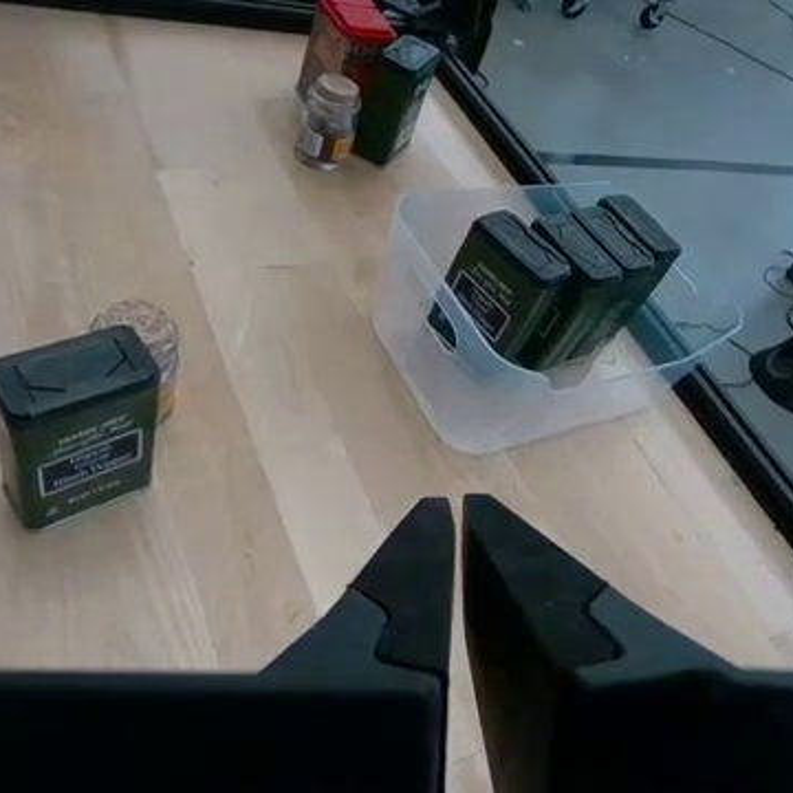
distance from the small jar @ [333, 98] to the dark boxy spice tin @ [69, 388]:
33.2 cm
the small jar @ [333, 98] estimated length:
6.4 cm
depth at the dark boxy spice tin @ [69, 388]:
25.9 cm
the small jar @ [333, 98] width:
4.0 cm
